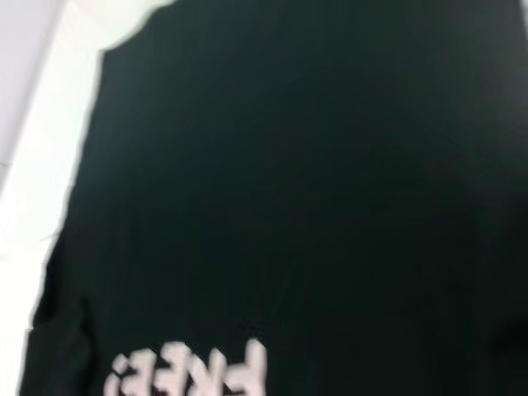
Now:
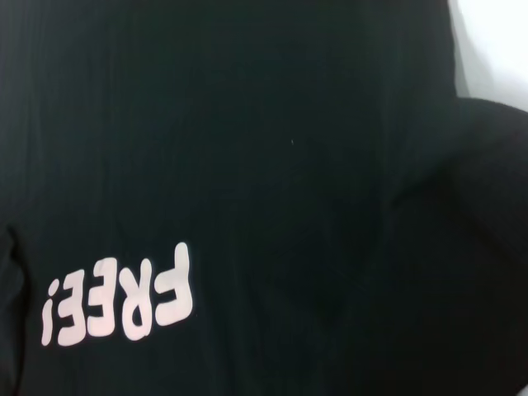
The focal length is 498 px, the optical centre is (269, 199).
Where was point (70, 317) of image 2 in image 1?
[132, 395]
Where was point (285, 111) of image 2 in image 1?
[372, 231]
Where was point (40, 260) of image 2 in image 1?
[107, 331]
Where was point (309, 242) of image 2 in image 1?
[392, 368]
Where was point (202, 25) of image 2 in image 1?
[294, 136]
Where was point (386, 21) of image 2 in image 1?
[482, 165]
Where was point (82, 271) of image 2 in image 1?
[148, 351]
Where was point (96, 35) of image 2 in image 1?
[187, 125]
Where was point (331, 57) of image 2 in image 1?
[423, 188]
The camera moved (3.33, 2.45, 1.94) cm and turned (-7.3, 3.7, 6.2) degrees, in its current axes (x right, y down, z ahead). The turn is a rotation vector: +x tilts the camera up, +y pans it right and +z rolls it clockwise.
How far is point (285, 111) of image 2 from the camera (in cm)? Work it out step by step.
In image 1: (372, 231)
Lens distortion: small
With the camera's turn undone = (372, 231) rotated by (7.3, -3.7, -6.2) degrees = (338, 158)
Disparity in x = 338 − 285 = 53 px
Pixels from centre = 338 − 269 = 69 px
Depth = (focal length × move right − pixels from centre × move ahead) ÷ disparity = (498 × 3.33 − 69 × 1.94) ÷ 53 = (1658.34 − 133.86) ÷ 53 = 1524.48 ÷ 53 = 28.8 cm
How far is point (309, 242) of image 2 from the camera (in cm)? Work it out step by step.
In image 1: (392, 368)
Lens distortion: small
With the camera's turn undone = (392, 368) rotated by (7.3, -3.7, -6.2) degrees = (368, 286)
Disparity in x = 368 − 309 = 59 px
Pixels from centre = 368 − 269 = 99 px
Depth = (focal length × move right − pixels from centre × move ahead) ÷ disparity = (498 × 3.33 − 99 × 1.94) ÷ 59 = (1658.34 − 192.06) ÷ 59 = 1466.28 ÷ 59 = 24.9 cm
